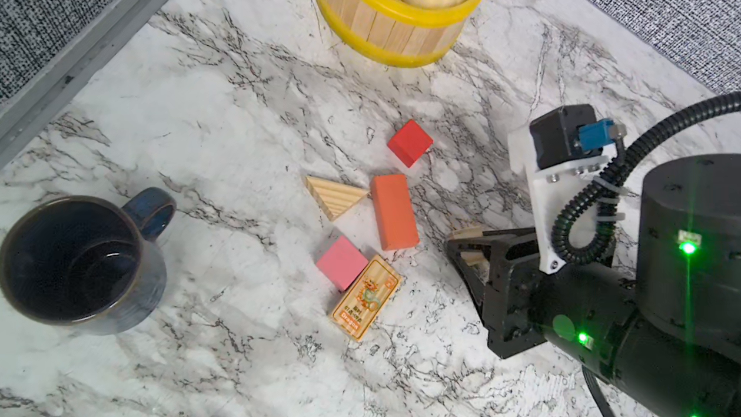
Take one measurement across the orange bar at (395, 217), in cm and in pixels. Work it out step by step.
Actual span ~ 6.0 cm
Opposite edges: (387, 176), (401, 248)
Span in pixels = sqrt((401 - 387)**2 + (248 - 176)**2) = 73 px
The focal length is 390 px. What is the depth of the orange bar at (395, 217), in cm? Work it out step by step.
Depth = focal length * actual span / span in pixels = 390 * 6.0 / 73 = 32.1 cm
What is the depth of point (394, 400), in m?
0.307
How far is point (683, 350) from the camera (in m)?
0.188
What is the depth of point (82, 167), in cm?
29.0
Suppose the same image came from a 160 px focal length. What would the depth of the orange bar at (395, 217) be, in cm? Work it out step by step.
Depth = focal length * actual span / span in pixels = 160 * 6.0 / 73 = 13.2 cm
